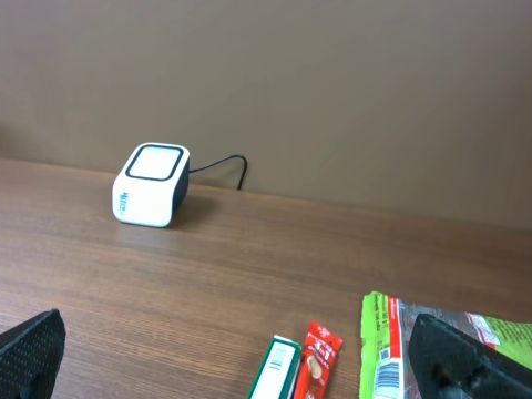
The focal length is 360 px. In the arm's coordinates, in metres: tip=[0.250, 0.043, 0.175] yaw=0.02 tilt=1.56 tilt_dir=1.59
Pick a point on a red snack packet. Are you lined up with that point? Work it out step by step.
Red snack packet: pixel (323, 343)
Spot straight below the gripper: below the picture
Error right in the picture ≈ 0.084 m
Error up in the picture ≈ 0.164 m
Picture right, in the arm's axes = (cos(yaw), sin(yaw)) = (cos(0.02), sin(0.02)) = (1.000, 0.020)
Picture up, in the arm's axes = (-sin(yaw), cos(yaw)) = (-0.020, 1.000)
Move = error right × picture right + error up × picture up = 0.084 × (1.000, 0.020) + 0.164 × (-0.020, 1.000) = (0.081, 0.166) m
Target = tip + move = (0.250, 0.043) + (0.081, 0.166) = (0.331, 0.209) m
Distance to move = √(0.081² + 0.166²) = 0.185 m
Lined up (within 0.02 m)? 0.185 ≥ 0.02, so no
